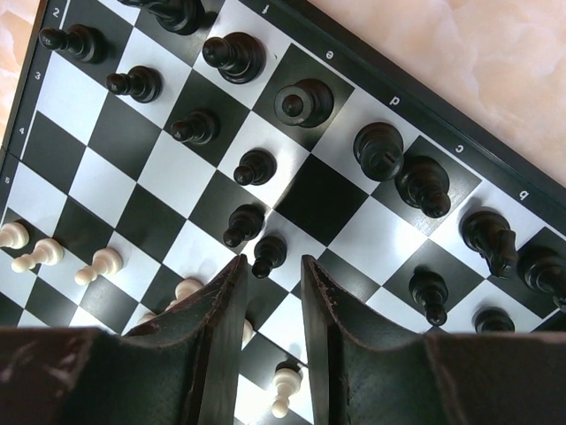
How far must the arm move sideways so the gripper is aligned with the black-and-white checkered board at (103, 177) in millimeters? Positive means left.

+89

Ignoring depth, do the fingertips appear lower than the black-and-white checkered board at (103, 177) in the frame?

yes

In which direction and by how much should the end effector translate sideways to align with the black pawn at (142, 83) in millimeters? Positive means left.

+56

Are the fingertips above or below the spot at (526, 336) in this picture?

above

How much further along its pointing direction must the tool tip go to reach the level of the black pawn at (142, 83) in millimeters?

57

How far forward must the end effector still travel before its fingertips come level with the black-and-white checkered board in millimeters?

49

